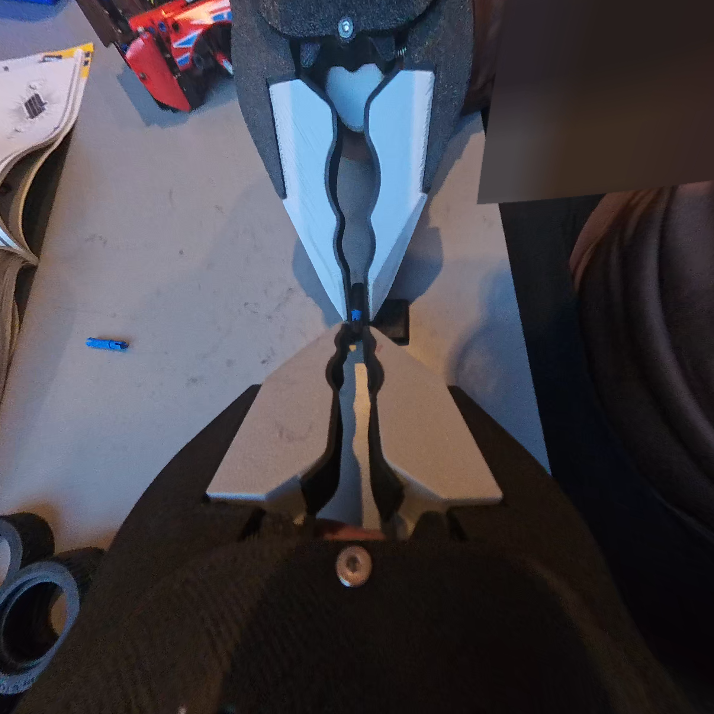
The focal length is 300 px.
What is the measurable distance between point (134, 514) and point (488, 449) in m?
0.080

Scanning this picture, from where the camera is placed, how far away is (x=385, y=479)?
7.1cm

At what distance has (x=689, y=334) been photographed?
174 millimetres

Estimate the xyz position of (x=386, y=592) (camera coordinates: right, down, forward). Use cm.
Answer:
(0.5, 3.7, 4.7)

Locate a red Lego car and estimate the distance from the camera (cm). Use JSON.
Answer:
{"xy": [174, 50], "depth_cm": 22.0}

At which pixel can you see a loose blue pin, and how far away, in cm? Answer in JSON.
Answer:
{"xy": [107, 343], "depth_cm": 17.7}

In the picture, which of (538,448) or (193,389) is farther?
(193,389)

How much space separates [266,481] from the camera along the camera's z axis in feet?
0.220

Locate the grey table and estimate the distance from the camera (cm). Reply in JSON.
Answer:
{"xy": [193, 239], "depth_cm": 20.6}

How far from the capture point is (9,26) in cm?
32.5

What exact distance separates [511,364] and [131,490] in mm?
207

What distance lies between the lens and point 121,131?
0.821ft

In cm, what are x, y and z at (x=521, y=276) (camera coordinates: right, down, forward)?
(14.6, -7.1, 26.7)

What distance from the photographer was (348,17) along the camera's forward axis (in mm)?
107

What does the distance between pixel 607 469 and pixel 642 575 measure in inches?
2.55

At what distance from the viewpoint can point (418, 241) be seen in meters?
0.191

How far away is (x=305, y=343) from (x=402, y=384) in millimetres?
91

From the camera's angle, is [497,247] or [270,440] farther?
[497,247]

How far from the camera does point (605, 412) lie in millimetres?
227
